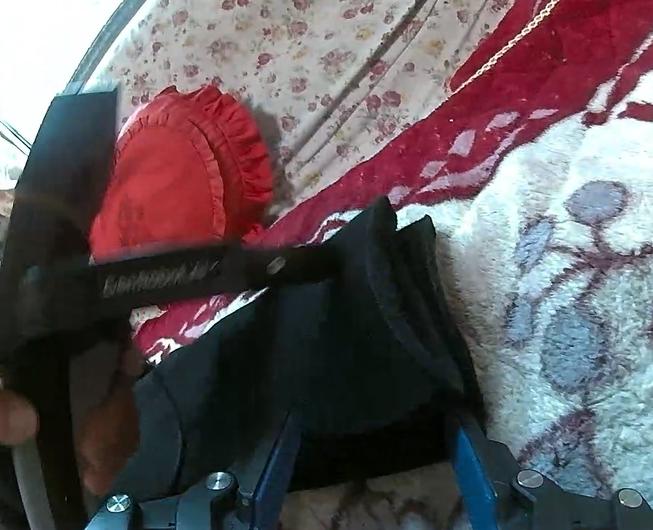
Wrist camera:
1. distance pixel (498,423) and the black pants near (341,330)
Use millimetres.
70 millimeters
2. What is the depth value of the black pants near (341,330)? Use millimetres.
139 millimeters
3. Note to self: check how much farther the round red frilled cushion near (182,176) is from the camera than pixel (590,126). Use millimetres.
339 millimeters
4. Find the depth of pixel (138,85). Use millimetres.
565 millimeters
